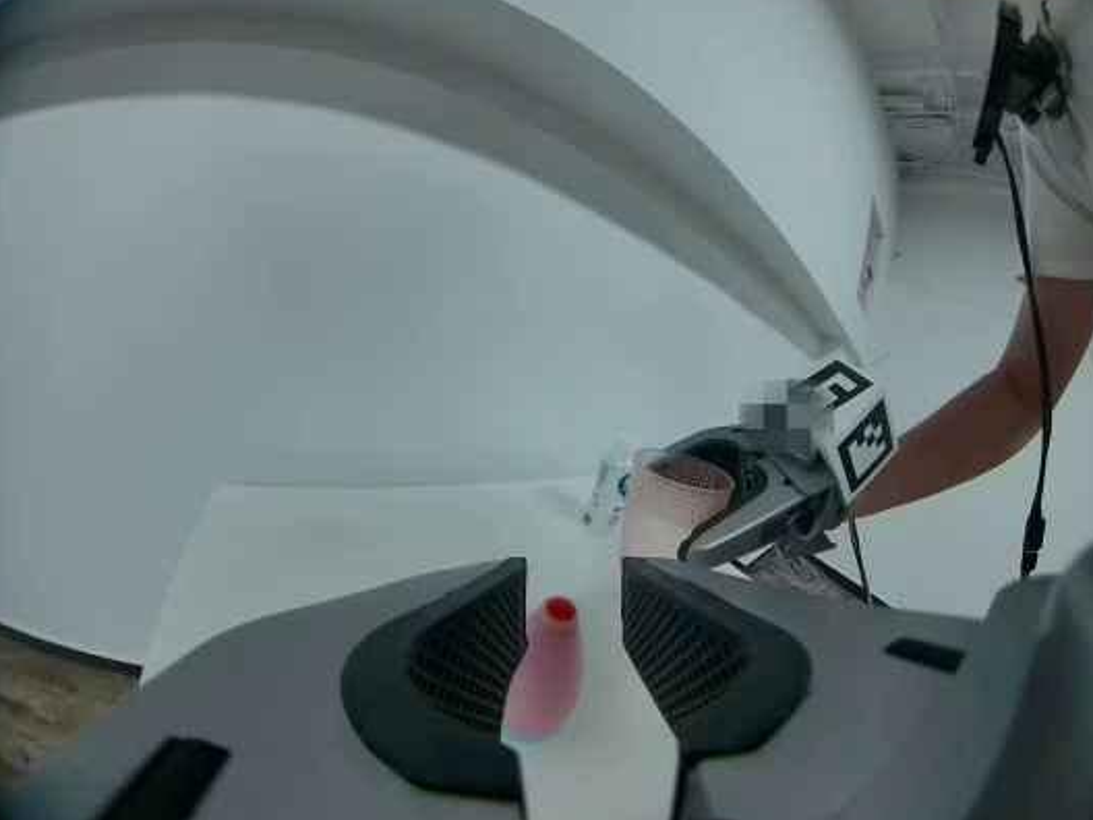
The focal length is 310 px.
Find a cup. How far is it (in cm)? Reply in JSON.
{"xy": [677, 502], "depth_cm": 19.8}
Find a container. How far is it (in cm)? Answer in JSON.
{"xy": [545, 674], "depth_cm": 18.6}
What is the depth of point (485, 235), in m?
0.47
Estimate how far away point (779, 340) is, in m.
1.15
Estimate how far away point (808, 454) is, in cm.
19.1
